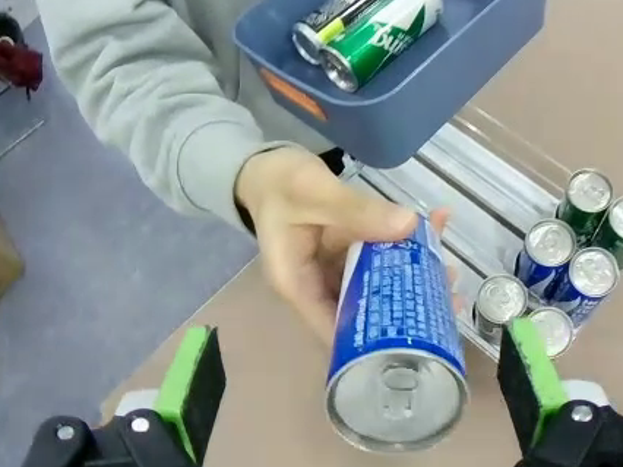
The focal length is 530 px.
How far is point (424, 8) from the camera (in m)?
0.49
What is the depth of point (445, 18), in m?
0.53
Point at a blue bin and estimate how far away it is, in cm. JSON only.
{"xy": [413, 111], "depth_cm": 41.5}
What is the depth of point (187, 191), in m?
0.36
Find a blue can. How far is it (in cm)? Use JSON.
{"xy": [550, 248], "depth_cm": 50.1}
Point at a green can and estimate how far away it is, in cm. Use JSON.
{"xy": [407, 13], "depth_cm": 47.9}
